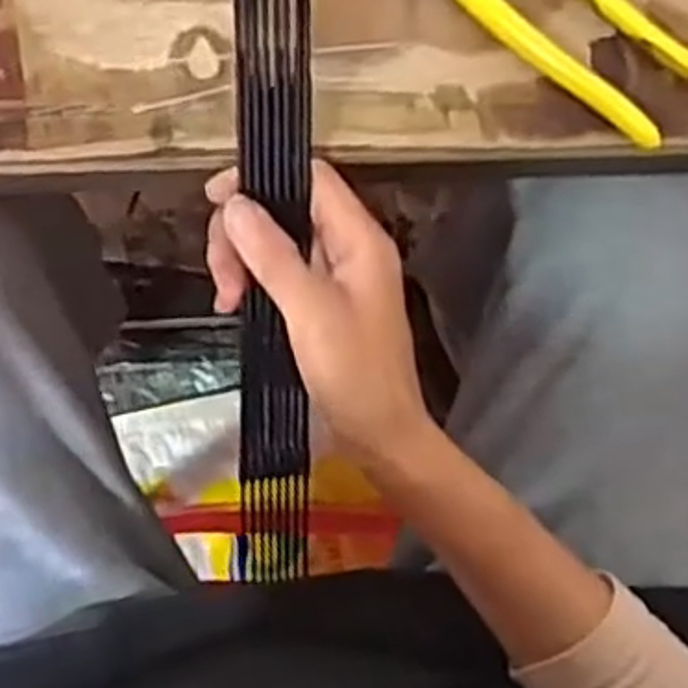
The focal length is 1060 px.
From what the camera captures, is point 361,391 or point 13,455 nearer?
point 361,391

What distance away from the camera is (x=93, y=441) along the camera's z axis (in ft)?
1.759

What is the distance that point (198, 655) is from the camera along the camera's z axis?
1.743 feet

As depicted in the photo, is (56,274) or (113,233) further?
(113,233)

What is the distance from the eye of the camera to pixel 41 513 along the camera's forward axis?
49.9cm

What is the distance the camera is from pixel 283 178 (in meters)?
0.431

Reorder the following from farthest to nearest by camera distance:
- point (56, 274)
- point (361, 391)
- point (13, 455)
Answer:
point (56, 274)
point (13, 455)
point (361, 391)

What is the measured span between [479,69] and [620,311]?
0.450ft

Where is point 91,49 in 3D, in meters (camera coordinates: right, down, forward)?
(-0.104, -0.121, 0.441)

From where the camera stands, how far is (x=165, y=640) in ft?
1.738

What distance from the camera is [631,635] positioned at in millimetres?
471

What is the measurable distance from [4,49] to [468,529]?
0.275 m

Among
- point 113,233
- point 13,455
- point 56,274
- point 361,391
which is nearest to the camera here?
point 361,391

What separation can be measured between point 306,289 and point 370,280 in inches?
1.07

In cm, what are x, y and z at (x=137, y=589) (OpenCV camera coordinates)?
(-10.2, 12.1, 52.9)

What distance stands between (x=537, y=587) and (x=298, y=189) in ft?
0.643

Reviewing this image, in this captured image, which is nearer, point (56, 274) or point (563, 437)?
point (563, 437)

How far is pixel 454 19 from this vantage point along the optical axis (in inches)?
17.96

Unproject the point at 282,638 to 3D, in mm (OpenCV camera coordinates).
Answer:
(-31, 148, 536)

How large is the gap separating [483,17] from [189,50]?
12.5 centimetres

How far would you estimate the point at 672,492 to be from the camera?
20.77 inches

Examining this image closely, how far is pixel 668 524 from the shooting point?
530 millimetres

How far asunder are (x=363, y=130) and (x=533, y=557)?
19.5cm
